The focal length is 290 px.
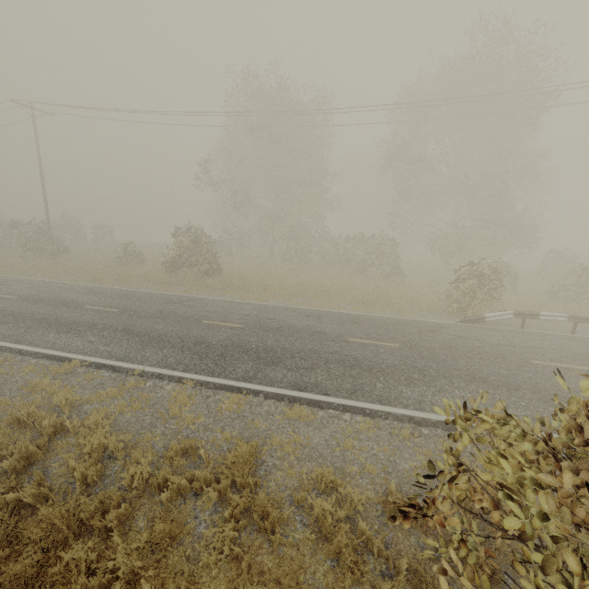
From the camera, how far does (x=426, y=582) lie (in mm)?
3613

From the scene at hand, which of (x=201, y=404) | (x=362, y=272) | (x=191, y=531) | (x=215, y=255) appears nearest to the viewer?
(x=191, y=531)

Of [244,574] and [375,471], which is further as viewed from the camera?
[375,471]

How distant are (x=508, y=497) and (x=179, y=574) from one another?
4245 millimetres

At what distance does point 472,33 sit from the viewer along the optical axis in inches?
752

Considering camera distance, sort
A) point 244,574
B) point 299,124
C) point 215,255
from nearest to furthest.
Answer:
1. point 244,574
2. point 215,255
3. point 299,124

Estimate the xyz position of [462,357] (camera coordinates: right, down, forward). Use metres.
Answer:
(5.48, 2.06, 9.62)

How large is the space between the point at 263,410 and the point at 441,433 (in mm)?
4045

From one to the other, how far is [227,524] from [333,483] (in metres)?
1.91

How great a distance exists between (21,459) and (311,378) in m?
6.15

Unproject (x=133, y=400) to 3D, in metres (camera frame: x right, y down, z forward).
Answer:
(-3.98, 2.63, 7.30)

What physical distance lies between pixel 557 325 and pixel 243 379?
15.0m

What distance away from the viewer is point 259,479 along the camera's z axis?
504 cm

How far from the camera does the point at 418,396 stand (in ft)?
24.8

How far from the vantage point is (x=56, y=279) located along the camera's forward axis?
1842 cm

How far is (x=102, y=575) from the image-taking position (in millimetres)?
3684

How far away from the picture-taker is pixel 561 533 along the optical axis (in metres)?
2.19

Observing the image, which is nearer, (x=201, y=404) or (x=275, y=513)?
(x=275, y=513)

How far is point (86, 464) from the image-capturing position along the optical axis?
510cm

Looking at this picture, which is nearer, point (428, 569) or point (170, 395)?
point (428, 569)

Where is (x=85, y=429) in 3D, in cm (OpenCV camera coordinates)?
(-430, 277, 605)

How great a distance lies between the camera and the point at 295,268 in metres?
24.1

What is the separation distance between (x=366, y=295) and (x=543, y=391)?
9545 millimetres
